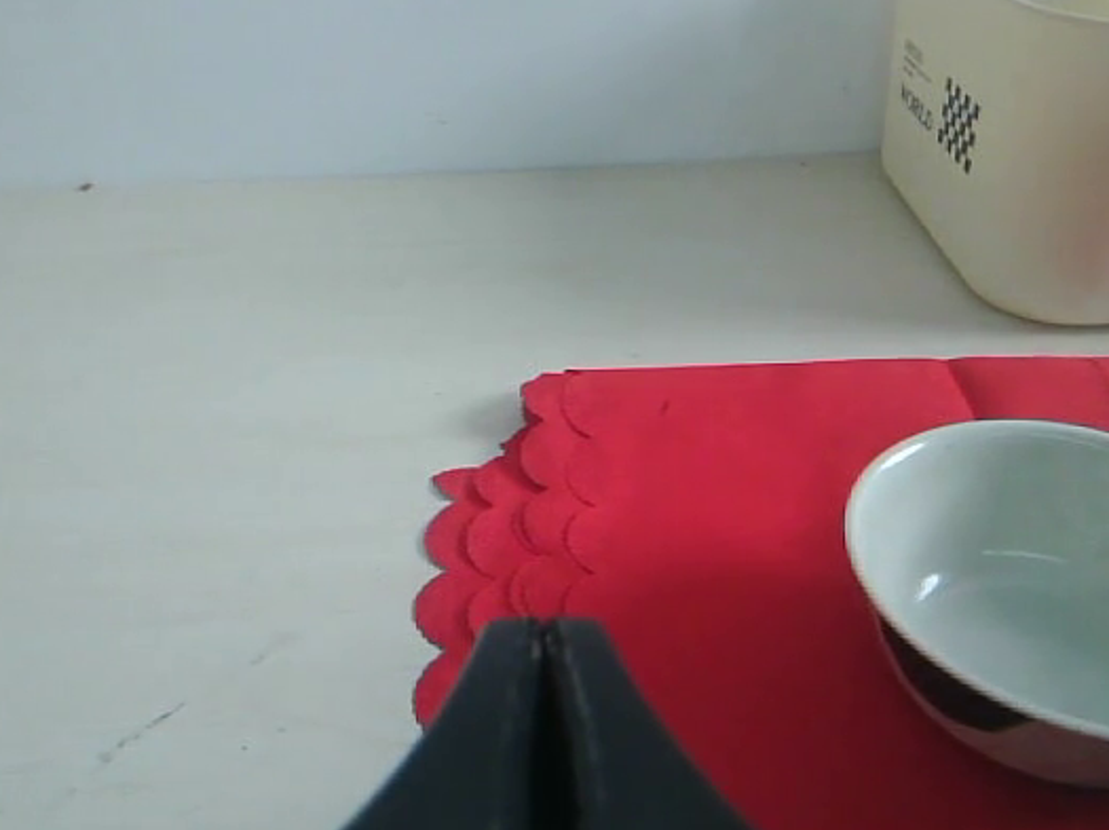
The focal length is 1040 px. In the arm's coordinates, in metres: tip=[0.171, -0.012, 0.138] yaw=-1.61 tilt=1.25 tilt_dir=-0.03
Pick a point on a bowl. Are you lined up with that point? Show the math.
Bowl: pixel (1038, 594)
Where the gripper would land if it went straight down: below the image
Error right in the image ≈ 0.149 m
Error up in the image ≈ 0.146 m
Image right, in the arm's axes = (cos(yaw), sin(yaw)) = (cos(-1.61), sin(-1.61)) = (-0.039, -0.999)
Image up, in the arm's axes = (-sin(yaw), cos(yaw)) = (0.999, -0.039)
Move = error right × image right + error up × image up = 0.149 × (-0.039, -0.999) + 0.146 × (0.999, -0.039) = (0.140, -0.155) m
Target = tip + move = (0.171, -0.012) + (0.140, -0.155) = (0.311, -0.167) m
Length of the move = √(0.140² + (-0.155)²) = 0.209 m
Lined up (within 0.02 m)? 0.209 ≥ 0.02, so no
